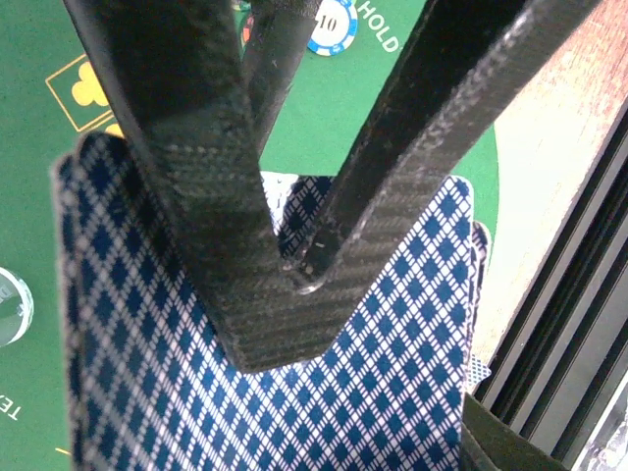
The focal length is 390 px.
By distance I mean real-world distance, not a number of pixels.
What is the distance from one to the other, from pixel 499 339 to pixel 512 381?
0.04 meters

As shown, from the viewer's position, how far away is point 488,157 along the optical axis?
0.903 ft

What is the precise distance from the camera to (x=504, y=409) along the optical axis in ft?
0.97

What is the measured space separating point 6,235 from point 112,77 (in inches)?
12.85

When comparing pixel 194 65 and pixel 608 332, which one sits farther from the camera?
pixel 608 332

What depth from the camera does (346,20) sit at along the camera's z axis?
259 millimetres

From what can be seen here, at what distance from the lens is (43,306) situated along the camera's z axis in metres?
0.28

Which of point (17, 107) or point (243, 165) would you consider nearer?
point (243, 165)

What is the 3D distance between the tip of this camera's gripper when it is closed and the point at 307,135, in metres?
0.21

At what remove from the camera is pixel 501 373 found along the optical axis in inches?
11.79

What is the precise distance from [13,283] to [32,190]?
67 millimetres

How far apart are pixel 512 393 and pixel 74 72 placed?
1.323 feet

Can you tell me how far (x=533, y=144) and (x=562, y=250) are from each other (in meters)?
0.08

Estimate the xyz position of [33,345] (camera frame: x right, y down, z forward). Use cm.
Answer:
(-21.1, 7.9, 28.2)

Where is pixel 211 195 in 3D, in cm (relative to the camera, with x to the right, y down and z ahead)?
(-1.0, -0.4, 3.7)

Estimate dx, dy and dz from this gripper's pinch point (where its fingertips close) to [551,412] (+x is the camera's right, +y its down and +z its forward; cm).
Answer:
(17.8, 9.8, 19.5)

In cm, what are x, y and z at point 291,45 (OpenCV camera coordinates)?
(-0.7, -4.9, 9.6)

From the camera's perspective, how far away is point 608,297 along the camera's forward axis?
0.931ft

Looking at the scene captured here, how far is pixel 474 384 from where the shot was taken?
285mm

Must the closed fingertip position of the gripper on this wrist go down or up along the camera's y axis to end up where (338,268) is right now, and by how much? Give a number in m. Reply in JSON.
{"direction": "up", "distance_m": 0.031}

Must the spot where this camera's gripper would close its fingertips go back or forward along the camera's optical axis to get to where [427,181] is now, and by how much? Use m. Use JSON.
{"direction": "back", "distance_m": 0.045}

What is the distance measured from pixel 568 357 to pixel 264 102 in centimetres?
30.5

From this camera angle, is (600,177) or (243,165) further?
(600,177)

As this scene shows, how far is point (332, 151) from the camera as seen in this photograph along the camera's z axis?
274mm

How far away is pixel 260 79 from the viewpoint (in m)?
0.10
